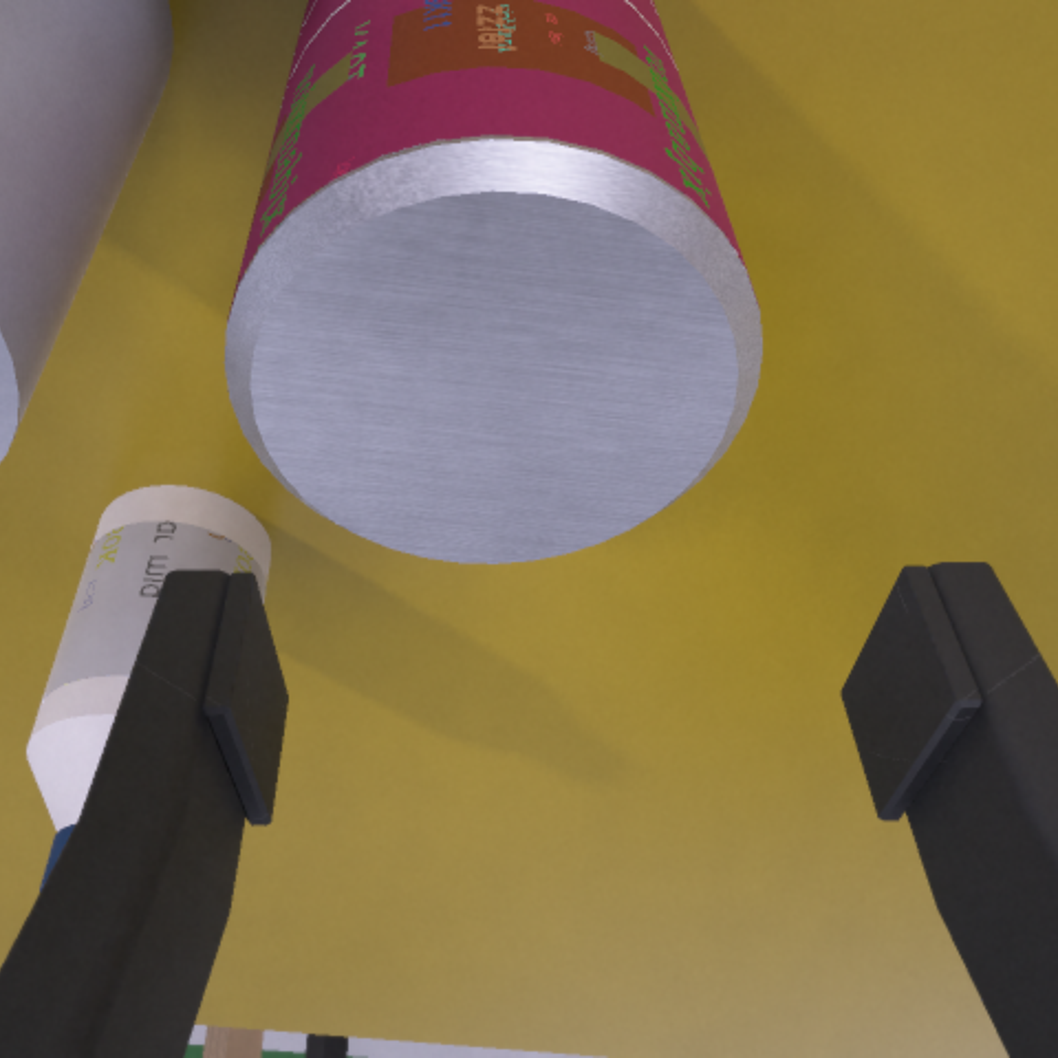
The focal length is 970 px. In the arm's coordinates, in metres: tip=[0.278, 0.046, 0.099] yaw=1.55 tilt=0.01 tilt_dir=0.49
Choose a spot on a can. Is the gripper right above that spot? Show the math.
Can: at (490, 278)
Going straight down, the gripper lands at: (546, 388)
Offset right in the picture ~ -0.007 m
Offset up in the picture ~ 0.017 m
Picture right, in the arm's axes = (cos(yaw), sin(yaw)) = (cos(1.55), sin(1.55)) = (0.021, 1.000)
Picture up, in the arm's axes = (-sin(yaw), cos(yaw)) = (-1.000, 0.021)
Move = offset right * picture right + offset up * picture up = -0.007 * (0.021, 1.000) + 0.017 * (-1.000, 0.021) = (-0.017, -0.007) m
Goal = tip + move = (0.278, 0.046) + (-0.017, -0.007) = (0.261, 0.039) m
Distance to move = sqrt((-0.017)**2 + (-0.007)**2) = 0.018 m
Lined up (within 0.02 m)? 0.018 < 0.02, so yes
